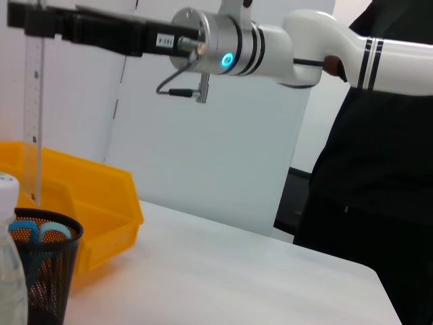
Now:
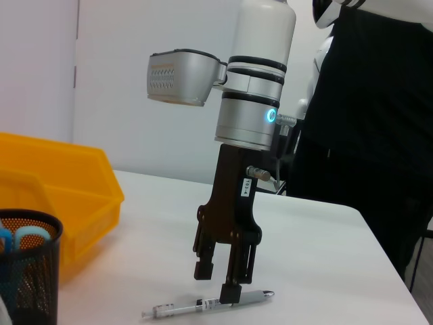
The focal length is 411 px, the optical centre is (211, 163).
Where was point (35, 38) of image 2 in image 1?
[86, 69]
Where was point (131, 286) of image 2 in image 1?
[138, 305]
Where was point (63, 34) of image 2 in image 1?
[111, 69]
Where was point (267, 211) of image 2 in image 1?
[282, 258]
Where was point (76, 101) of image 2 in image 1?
[113, 132]
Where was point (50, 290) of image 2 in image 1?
[62, 288]
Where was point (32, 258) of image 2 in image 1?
[52, 253]
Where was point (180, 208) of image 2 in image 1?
[196, 242]
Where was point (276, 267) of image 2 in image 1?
[283, 311]
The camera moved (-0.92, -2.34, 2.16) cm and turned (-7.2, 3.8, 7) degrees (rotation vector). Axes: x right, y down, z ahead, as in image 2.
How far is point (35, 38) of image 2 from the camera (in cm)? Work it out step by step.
Same point in image 1: (86, 69)
Lens distortion: small
Corrected for the turn = (86, 69) rotated by (7.2, -3.8, -7) degrees = (36, 29)
Disparity in y = 29 − 38 = -9 px, too small to triangulate
Estimated depth ≈ 68.2 cm
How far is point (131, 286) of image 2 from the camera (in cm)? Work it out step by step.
Same point in image 1: (138, 305)
Lens distortion: small
Corrected for the turn = (138, 305) rotated by (7.2, -3.8, -7) degrees = (127, 260)
Disparity in y = 260 − 286 = -26 px
Pixels from centre = 260 − 163 = 97 px
Depth = (focal length × move down − pixels from centre × move ahead) ÷ disparity = (411 × (-2.34) − 97 × 2.16) ÷ (-26) = (-961.74 − 209.52) ÷ (-26) = -1171.26 ÷ (-26) = 45.0 cm
